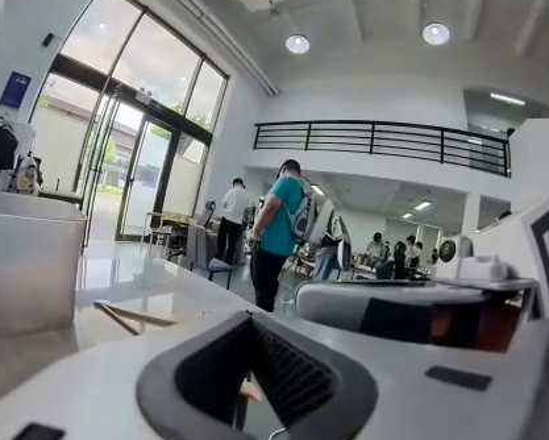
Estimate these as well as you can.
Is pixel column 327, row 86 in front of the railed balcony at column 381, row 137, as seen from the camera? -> no
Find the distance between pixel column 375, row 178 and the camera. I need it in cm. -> 421.8 cm
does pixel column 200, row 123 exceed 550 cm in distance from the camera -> no
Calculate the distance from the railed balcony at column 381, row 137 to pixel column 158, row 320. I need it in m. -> 5.054 m
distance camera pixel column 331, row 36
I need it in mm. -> 4036 mm
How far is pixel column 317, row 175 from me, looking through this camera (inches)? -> 214.1 in
